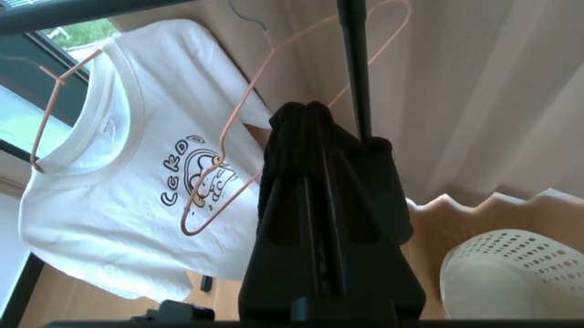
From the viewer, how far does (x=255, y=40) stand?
54.0 cm

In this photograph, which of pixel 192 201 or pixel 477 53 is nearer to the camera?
pixel 477 53

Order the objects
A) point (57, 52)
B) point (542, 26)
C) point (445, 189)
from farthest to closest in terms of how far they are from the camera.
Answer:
point (445, 189) → point (57, 52) → point (542, 26)

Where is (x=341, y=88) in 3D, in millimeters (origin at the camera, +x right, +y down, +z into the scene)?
(113, -165, 653)

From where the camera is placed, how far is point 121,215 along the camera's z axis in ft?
1.675

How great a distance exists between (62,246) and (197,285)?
1064 mm

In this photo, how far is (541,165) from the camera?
2.989ft

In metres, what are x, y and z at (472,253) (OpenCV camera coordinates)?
(0.670, 0.333, 1.081)

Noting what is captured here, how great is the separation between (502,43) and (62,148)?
28.35 inches

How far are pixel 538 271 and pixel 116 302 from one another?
1.820 meters

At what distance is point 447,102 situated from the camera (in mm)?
662

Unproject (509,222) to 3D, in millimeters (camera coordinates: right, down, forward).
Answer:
(885, 240, 1184)

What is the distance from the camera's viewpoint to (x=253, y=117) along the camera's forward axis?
69.9 centimetres

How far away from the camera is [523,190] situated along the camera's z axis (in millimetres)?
1123

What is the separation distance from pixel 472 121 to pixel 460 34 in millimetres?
296

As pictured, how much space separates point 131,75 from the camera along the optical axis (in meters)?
0.449

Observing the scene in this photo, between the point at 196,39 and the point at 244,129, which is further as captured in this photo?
the point at 244,129

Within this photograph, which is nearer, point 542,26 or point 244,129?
point 542,26

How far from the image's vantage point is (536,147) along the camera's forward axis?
79.7 centimetres

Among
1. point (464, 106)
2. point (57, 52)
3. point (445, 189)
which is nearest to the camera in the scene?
point (464, 106)

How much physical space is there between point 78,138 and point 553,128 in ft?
3.243

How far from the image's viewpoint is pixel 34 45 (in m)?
0.916

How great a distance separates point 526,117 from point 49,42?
1.376 meters
